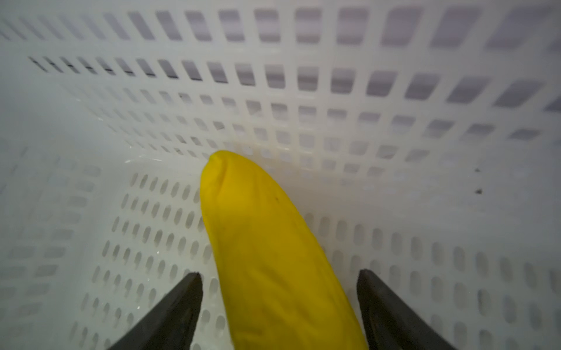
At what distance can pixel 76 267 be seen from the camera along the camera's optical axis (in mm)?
131

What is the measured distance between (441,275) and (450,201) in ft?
0.118

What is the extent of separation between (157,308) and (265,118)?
77 mm

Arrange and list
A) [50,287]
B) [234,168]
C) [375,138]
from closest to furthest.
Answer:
[375,138] < [234,168] < [50,287]

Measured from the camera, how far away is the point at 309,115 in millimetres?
73

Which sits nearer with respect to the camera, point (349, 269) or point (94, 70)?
point (94, 70)

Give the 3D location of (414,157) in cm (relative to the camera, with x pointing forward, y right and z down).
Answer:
(7.6, 5.3, -0.4)

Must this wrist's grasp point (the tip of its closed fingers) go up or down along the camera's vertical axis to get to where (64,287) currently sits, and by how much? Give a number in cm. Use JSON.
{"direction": "down", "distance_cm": 2.2}

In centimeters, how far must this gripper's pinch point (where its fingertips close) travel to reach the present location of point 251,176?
4.8

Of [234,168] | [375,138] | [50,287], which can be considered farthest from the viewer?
[50,287]

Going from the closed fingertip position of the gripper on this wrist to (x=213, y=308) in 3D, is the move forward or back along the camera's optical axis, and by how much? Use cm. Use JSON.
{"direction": "forward", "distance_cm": 1.9}

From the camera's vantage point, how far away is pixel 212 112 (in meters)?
0.087

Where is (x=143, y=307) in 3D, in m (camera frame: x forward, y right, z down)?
(0.121, -0.082, 0.080)

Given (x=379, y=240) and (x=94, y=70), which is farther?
(x=379, y=240)

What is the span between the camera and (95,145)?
133 millimetres

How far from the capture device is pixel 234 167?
9.9cm

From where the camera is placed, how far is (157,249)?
0.130 meters

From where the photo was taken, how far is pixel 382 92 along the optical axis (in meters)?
0.057

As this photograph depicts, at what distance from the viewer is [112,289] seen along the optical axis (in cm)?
12.8

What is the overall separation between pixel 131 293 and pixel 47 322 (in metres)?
0.053

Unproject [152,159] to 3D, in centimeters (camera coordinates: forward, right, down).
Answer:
(14.5, -9.2, -0.6)

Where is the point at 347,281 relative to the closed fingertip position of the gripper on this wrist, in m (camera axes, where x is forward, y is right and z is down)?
(0.011, 0.039, 0.006)

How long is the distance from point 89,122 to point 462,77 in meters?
0.178

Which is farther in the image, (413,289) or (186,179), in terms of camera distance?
(186,179)

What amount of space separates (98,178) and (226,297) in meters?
0.124

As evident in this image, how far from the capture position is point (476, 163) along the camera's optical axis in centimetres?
7.0

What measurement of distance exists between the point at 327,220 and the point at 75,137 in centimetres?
16.3
